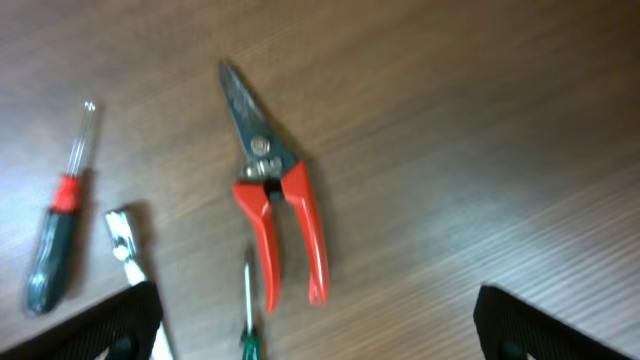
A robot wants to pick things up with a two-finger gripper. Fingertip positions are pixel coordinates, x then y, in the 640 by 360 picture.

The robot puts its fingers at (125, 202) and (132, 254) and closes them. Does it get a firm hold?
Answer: No

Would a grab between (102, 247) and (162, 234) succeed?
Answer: Yes

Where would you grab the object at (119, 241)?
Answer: [[108, 244], [155, 239]]

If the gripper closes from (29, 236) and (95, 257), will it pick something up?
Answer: Yes

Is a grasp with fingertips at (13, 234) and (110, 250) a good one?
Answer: Yes

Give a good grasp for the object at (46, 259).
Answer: [[34, 235], [91, 248]]

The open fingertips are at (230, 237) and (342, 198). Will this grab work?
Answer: Yes

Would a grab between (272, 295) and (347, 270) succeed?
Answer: No

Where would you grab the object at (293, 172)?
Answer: [[225, 207], [327, 183]]

